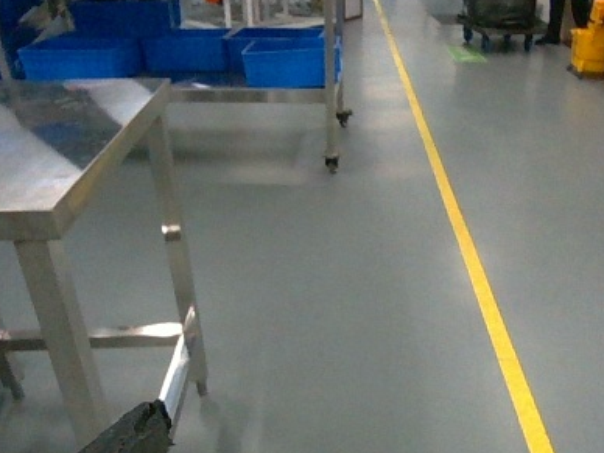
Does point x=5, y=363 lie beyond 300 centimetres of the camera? No
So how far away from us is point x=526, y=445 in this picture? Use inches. ~54.4 inches
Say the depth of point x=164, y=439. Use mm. ~101 millimetres
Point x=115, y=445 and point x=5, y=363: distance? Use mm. ~1656 millimetres
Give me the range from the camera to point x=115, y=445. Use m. ~0.086 metres
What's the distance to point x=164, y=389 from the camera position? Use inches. ~51.8 inches
